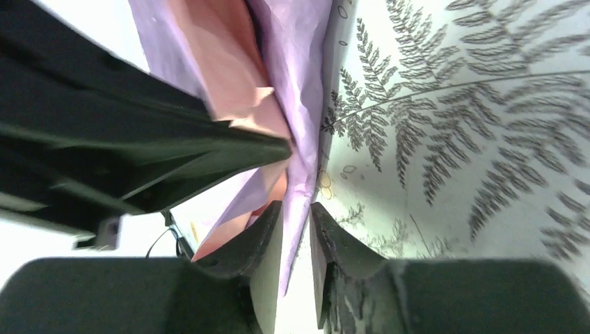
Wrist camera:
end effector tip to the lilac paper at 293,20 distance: 0.084 m
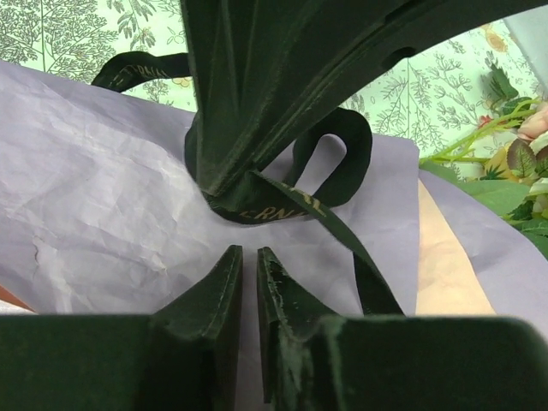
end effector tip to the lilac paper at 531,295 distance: 0.145 m
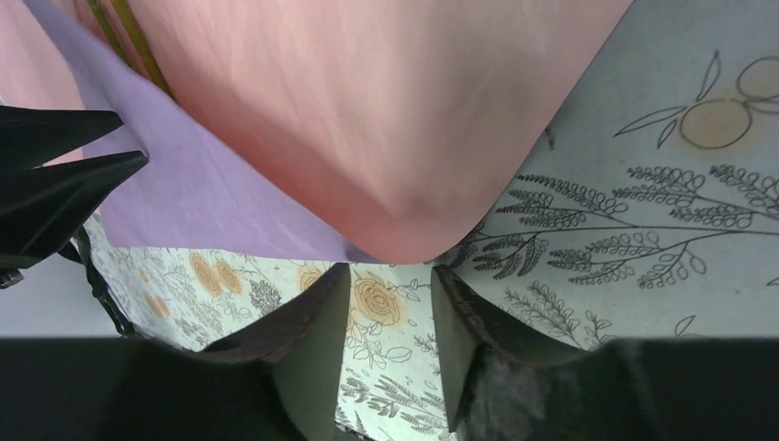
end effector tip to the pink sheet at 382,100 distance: 0.062 m
